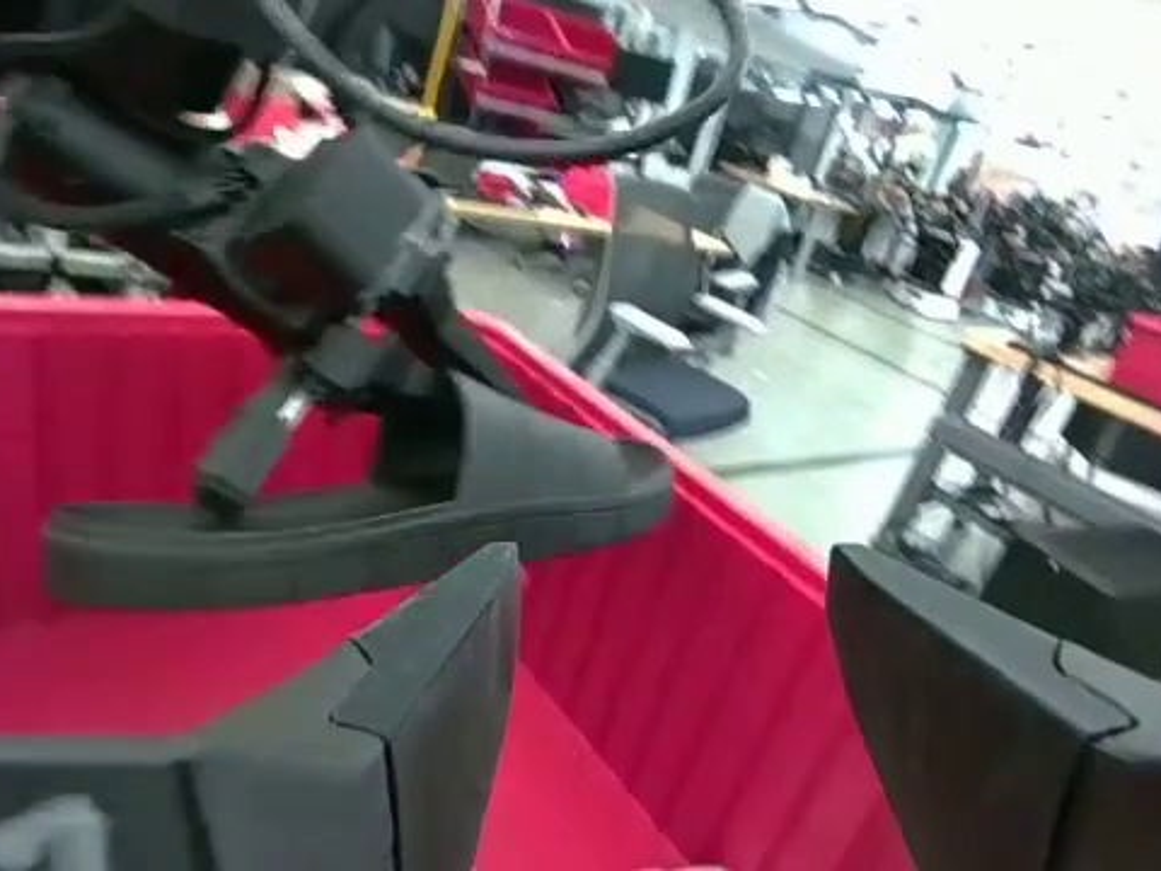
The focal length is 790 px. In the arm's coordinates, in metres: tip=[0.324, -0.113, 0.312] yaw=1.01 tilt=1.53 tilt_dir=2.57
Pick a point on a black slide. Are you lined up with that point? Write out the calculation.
Black slide: pixel (492, 473)
Spot straight below the gripper: below the picture
Error right in the picture ≈ -0.031 m
Error up in the picture ≈ 0.174 m
Picture right, in the arm's axes = (cos(yaw), sin(yaw)) = (cos(1.01), sin(1.01)) = (0.532, 0.847)
Picture up, in the arm's axes = (-sin(yaw), cos(yaw)) = (-0.847, 0.532)
Move = error right × picture right + error up × picture up = -0.031 × (0.532, 0.847) + 0.174 × (-0.847, 0.532) = (-0.164, 0.066) m
Target = tip + move = (0.324, -0.113) + (-0.164, 0.066) = (0.160, -0.047) m
Distance to move = √((-0.164)² + 0.066²) = 0.177 m
Lined up (within 0.02 m)? 0.177 ≥ 0.02, so no
